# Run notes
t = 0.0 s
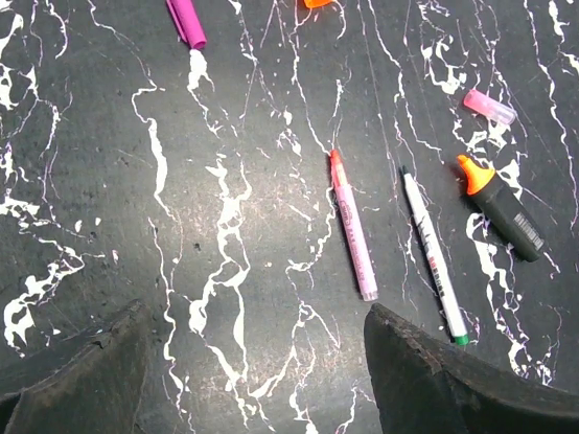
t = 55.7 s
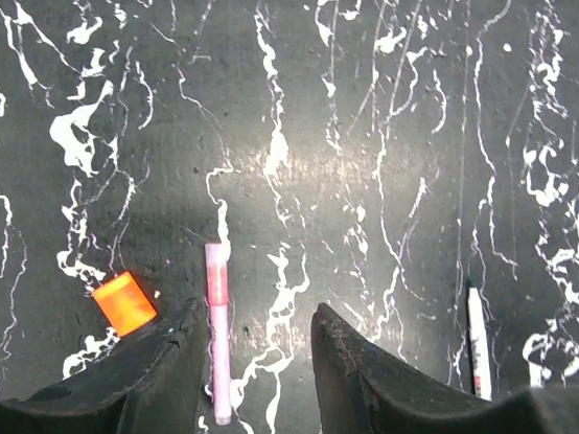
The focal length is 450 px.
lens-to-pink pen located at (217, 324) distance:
28.9cm
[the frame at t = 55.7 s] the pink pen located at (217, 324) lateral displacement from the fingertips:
Left: 2.7cm
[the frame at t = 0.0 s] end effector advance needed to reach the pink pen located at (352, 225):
13.0cm
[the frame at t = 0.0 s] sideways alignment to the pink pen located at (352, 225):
Right: 6.3cm
